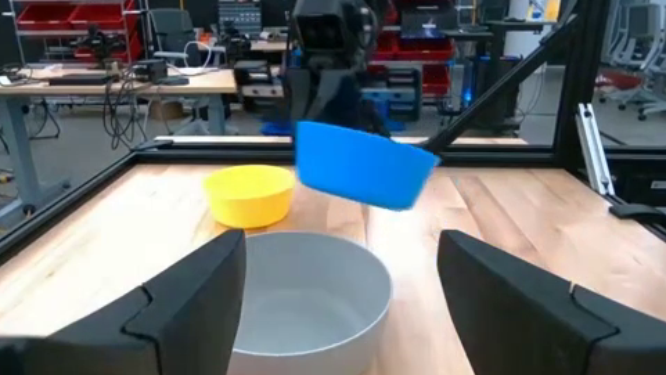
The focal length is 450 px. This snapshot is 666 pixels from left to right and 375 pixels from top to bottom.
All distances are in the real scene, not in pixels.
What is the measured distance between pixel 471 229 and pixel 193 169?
0.450 meters

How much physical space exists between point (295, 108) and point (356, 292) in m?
0.169

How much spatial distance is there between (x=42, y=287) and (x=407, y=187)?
36.2cm

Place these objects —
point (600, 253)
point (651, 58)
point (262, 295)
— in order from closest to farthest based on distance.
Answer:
point (262, 295) → point (600, 253) → point (651, 58)

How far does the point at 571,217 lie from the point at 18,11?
504.0cm

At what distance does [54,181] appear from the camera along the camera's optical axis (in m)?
2.758

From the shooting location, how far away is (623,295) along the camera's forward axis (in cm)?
43.0

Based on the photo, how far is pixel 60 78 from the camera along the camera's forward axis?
6.997 feet

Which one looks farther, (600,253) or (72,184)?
(72,184)

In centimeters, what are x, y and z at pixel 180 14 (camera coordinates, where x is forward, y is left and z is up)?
(341.0, 120.1, 136.3)

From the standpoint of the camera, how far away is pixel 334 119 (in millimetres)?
417

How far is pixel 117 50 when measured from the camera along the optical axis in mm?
2736

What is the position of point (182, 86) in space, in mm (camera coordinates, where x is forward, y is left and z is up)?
(1996, 692, 463)

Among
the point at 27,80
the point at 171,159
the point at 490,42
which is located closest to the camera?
the point at 171,159

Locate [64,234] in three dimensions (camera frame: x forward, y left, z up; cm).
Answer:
(52.1, 32.5, -5.7)

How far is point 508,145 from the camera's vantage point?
0.803 meters

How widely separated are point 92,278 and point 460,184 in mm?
509

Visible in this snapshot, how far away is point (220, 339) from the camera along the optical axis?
8.6 cm

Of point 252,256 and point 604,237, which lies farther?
point 604,237

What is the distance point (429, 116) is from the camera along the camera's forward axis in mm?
3654

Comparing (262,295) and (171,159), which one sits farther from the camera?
(171,159)

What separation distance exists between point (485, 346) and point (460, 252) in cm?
1.9

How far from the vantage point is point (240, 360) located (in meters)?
0.280
